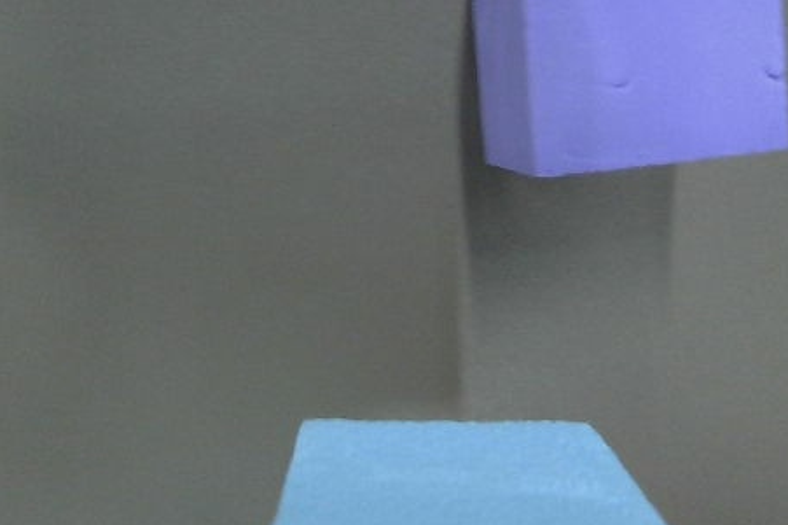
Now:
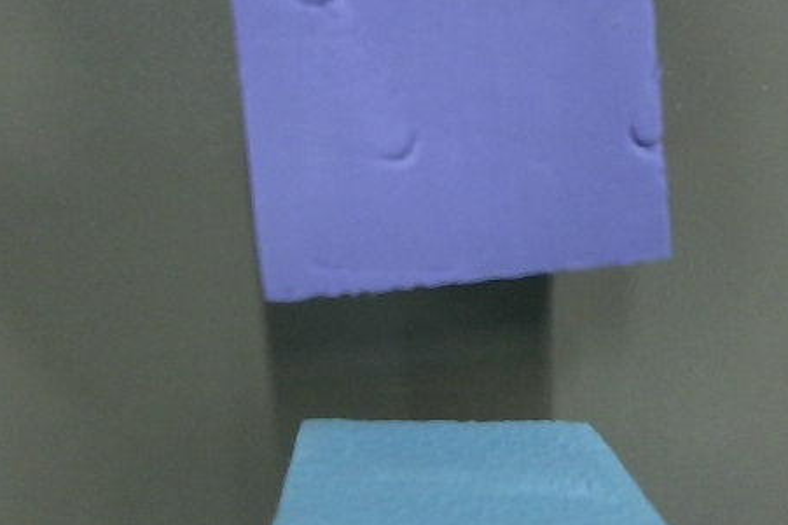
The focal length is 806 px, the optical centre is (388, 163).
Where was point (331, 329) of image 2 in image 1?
[519, 232]
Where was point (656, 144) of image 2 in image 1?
[781, 76]
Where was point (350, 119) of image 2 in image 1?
[592, 62]
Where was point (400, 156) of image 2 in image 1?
[622, 85]
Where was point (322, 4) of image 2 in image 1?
out of view
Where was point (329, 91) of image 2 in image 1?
[580, 45]
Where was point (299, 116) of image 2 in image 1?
[562, 60]
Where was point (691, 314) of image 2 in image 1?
[778, 222]
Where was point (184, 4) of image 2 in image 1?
out of view
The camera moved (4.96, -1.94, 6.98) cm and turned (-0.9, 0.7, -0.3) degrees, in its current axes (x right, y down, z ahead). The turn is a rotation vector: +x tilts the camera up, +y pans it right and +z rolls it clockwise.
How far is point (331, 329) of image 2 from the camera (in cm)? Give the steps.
Match in image 1: (519, 232)
Lens distortion: small
Corrected for the turn = (519, 232) rotated by (0.9, -0.7, 0.3) degrees = (508, 220)
Parallax in x = 508 - 331 = 177 px
Pixels from centre = 508 - 388 = 120 px
Depth = (focal length * move right - pixels from centre * move ahead) / parallax = (806 * 4.96 - 120 * 6.98) / 177 = (3997.76 - 837.6) / 177 = 3160.16 / 177 = 17.9 cm
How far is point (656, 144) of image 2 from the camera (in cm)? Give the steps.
Match in image 1: (781, 76)
Lens distortion: small
Corrected for the turn = (781, 76) rotated by (0.9, -0.7, 0.3) degrees = (770, 66)
Parallax in x = 770 - 656 = 114 px
Pixels from centre = 770 - 388 = 382 px
Depth = (focal length * move right - pixels from centre * move ahead) / parallax = (806 * 4.96 - 382 * 6.98) / 114 = (3997.76 - 2666.36) / 114 = 1331.4 / 114 = 11.7 cm
